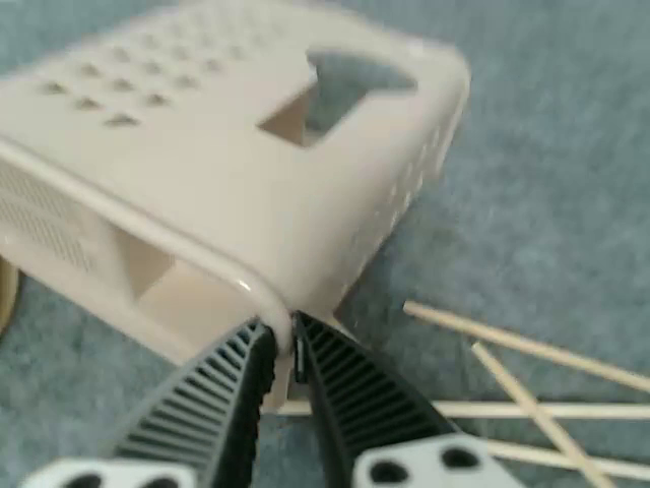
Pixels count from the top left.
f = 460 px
distance camera the point at (289, 244)
(in centimeters)
13.0 cm

Say the depth of the point at (597, 265). (in centimeters)
24.7 cm

Does the point at (429, 390) fall at a range of less than 8.8 cm from the camera? (Y/N)
N

how far past the point at (362, 437) is the point at (337, 113), depth-wise
(in centimeters)
20.8 cm

how far away is the point at (497, 400) from the camera in this shot
(in centimeters)
20.7 cm

What's the as-the-crow-flies distance from the point at (362, 437) to the point at (289, 244)? (in centimeters)
6.1 cm

